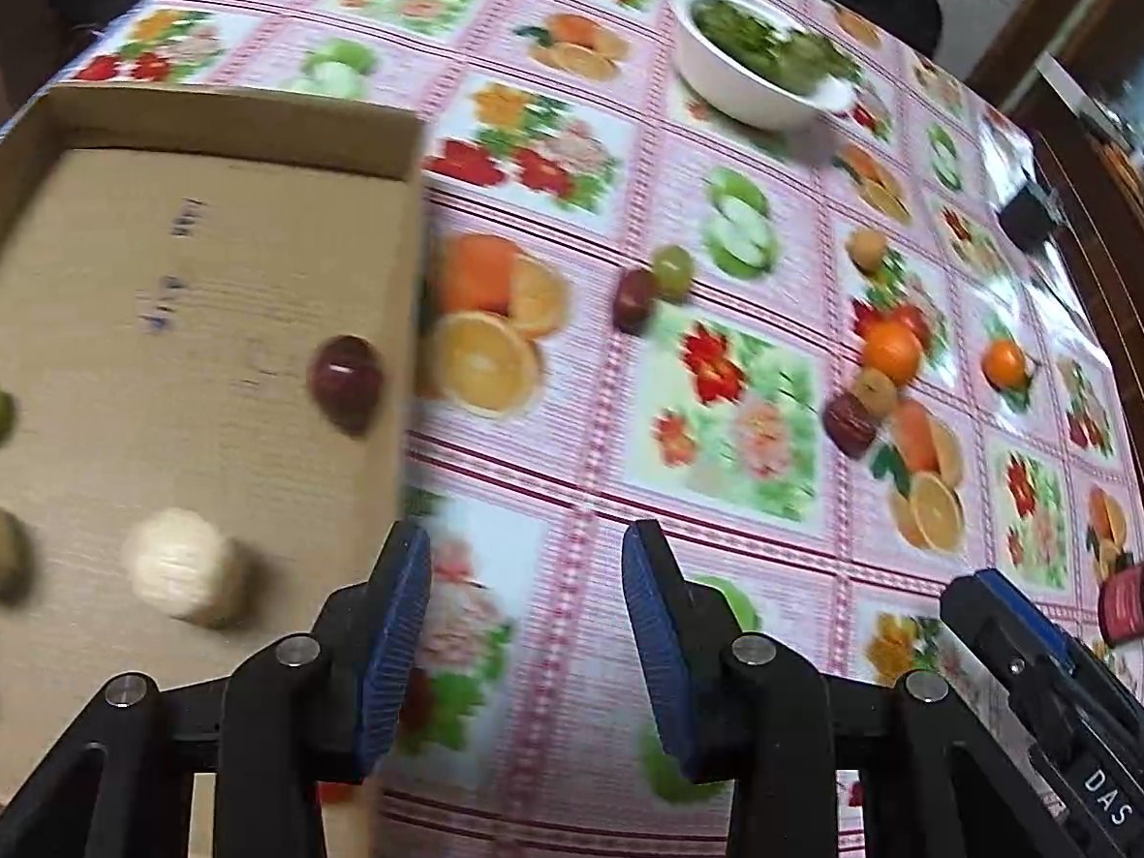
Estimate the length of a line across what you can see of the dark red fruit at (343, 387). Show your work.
Actual span ≈ 2.9 cm
Endpoints: (330, 420), (363, 340)
Span in pixels = √((363 − 330)² + (420 − 340)²) = 87 px
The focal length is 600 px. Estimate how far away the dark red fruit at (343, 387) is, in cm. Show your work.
Depth = focal length × actual span / span in pixels = 600 × 2.9 / 87 = 20.0 cm
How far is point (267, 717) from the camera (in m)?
0.063
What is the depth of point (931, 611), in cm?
22.6
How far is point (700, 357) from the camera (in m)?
0.263
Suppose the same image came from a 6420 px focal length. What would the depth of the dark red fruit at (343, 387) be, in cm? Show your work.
Depth = focal length × actual span / span in pixels = 6420 × 2.9 / 87 = 214.0 cm
